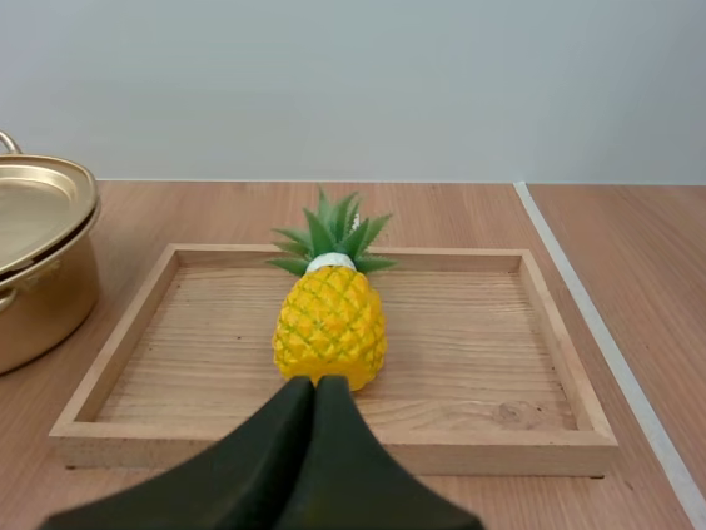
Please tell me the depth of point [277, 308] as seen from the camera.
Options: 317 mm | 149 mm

317 mm

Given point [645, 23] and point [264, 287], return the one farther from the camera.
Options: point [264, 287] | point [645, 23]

point [645, 23]

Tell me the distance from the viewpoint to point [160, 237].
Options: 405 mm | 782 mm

405 mm

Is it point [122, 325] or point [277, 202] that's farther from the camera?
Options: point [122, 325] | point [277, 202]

point [277, 202]

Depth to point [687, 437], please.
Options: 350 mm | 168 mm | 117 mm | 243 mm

243 mm

